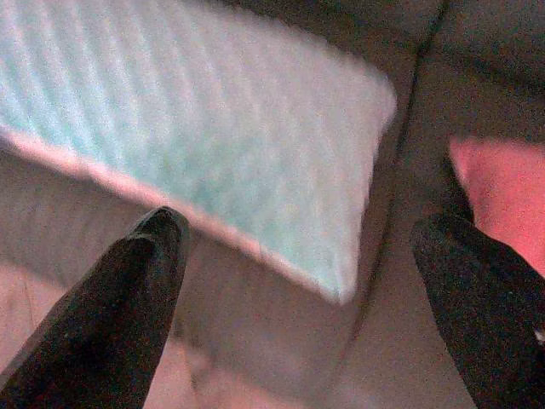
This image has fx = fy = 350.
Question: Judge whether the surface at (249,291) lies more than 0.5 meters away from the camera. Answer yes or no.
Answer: no

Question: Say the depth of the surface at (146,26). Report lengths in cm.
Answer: 25.9 centimeters

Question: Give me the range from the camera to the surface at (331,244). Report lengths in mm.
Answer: 233 millimeters

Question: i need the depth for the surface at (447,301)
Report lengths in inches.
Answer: 3.3 inches

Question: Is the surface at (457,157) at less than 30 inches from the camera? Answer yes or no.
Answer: yes

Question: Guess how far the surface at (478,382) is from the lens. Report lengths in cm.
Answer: 7.2 centimeters

